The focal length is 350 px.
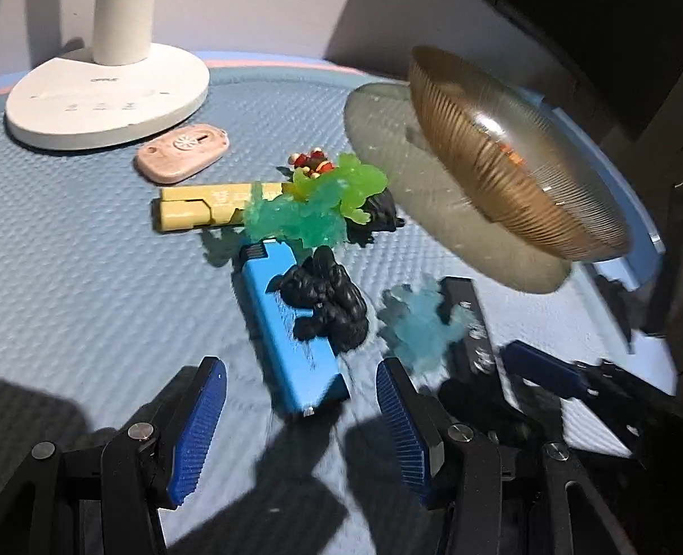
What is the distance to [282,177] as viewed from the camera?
0.646 feet

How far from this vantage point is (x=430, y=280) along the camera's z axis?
19.7cm

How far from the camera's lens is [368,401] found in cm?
14.1

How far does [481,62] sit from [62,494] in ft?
2.095

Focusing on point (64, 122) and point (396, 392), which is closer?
point (396, 392)

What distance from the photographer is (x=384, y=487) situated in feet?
0.400

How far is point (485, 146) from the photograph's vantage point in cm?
18.7

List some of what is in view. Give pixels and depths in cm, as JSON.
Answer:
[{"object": "black figurine", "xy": [327, 303], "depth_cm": 13.3}, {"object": "green figurine", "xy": [319, 207], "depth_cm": 14.2}, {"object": "blue lighter", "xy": [288, 345], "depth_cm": 12.7}, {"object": "yellow lighter", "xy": [203, 207], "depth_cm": 15.0}]

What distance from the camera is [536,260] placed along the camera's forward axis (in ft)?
0.874

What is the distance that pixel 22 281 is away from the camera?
0.333ft

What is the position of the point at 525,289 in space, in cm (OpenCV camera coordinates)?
(14.1, 0.9, 23.7)

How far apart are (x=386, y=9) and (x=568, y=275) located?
1.160 feet

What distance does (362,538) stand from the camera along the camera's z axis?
0.106 m

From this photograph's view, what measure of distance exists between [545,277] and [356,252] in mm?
183

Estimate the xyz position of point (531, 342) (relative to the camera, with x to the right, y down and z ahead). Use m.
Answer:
(0.130, 0.043, 0.206)

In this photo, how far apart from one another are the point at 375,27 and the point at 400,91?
96 mm

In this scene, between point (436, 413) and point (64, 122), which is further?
point (64, 122)

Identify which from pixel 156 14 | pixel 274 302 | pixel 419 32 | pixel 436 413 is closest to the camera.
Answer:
pixel 436 413
